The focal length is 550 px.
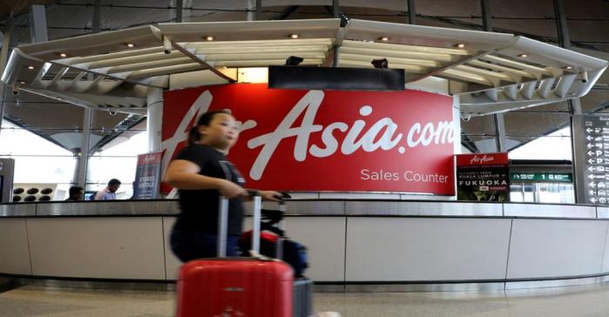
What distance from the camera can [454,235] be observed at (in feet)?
19.4

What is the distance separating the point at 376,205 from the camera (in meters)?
5.79

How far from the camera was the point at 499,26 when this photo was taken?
15.4 metres

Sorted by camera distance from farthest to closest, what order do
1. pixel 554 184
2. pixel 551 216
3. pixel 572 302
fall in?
pixel 554 184 > pixel 551 216 > pixel 572 302

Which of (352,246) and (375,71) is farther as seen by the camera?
(375,71)

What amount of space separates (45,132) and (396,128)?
12.5 m

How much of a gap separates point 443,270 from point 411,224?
2.05 ft

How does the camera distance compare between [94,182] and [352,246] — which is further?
[94,182]

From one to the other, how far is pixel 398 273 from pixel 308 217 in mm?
1139

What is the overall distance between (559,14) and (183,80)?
10245 mm

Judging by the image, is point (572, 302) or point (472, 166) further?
point (472, 166)

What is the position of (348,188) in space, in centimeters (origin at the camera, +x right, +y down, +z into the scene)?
(69, 48, 862)

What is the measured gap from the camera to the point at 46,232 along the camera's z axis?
6.30 m

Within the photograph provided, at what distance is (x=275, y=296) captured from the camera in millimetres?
2149

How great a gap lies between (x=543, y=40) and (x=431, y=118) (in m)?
8.17

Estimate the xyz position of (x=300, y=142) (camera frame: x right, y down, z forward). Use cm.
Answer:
(-7, -25, 862)

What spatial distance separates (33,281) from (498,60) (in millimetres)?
6916

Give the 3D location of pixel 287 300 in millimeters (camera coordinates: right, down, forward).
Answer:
(-67, 574, 2198)

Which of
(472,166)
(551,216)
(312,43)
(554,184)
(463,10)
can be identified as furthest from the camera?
(554,184)

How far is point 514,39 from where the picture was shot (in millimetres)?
6950

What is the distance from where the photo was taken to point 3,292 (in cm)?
595

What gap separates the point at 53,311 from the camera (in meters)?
4.66

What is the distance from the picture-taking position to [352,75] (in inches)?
301
